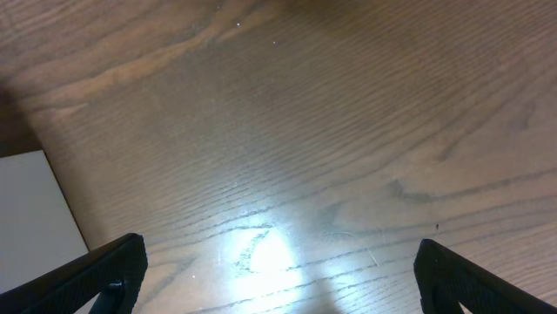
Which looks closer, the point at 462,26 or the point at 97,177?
the point at 462,26

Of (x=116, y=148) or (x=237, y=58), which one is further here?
(x=116, y=148)

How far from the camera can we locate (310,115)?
26.1cm

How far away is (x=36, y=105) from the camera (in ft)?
0.887

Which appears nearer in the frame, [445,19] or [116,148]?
[445,19]

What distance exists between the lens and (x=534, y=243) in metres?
0.273

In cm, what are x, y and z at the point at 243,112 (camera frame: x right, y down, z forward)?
(-3.0, -4.0, 26.3)

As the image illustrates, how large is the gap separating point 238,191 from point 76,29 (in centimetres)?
21.0

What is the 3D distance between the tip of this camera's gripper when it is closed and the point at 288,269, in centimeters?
21.2

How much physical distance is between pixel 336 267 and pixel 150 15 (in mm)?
298

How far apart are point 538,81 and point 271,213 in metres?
0.267

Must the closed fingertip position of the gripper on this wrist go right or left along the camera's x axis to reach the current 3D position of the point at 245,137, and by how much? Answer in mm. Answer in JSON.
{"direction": "left", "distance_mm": 28}

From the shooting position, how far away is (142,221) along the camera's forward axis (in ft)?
0.943

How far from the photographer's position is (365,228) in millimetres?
278

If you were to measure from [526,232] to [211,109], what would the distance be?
325 mm

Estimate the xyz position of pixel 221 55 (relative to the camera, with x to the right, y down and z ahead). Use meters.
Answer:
(-0.049, -0.091, 0.255)

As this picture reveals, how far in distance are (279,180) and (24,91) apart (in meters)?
0.259

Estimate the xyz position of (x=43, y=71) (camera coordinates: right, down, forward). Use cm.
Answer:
(-22.0, -8.0, 26.4)

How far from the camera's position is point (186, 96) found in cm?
26.3

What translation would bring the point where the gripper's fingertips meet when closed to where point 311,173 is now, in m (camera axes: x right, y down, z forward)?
(0.034, -0.018, 0.176)

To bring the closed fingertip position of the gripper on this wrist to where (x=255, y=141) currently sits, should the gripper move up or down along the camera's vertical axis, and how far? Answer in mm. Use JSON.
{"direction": "up", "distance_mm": 48}

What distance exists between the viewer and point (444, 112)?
0.837 ft

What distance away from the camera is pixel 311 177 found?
27.1cm

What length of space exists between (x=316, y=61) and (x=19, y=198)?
284 millimetres

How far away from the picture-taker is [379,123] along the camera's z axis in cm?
25.9
